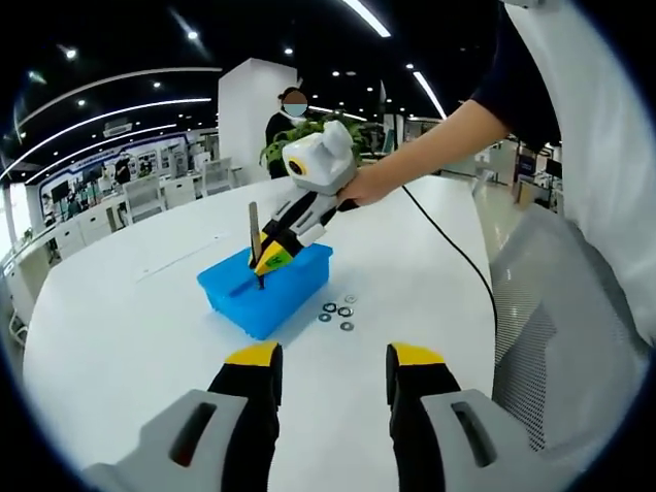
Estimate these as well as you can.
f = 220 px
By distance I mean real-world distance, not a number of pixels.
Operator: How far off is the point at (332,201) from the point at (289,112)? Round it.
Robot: 1.5 m
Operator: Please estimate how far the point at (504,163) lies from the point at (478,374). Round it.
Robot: 6.4 m
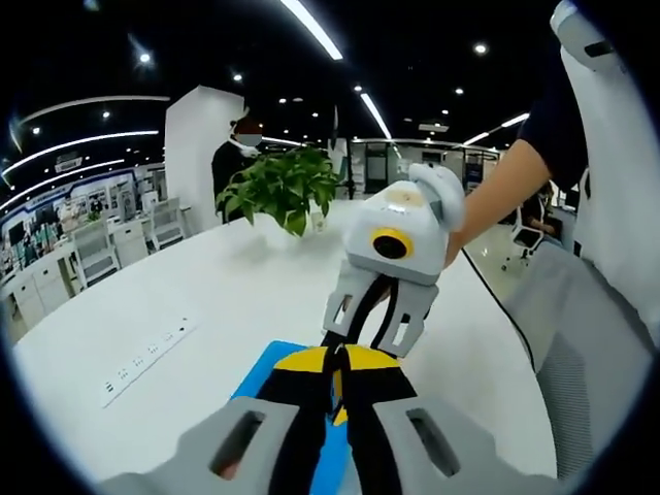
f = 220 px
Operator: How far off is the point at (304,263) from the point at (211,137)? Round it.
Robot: 3.0 m
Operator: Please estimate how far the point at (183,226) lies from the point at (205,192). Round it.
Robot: 0.6 m
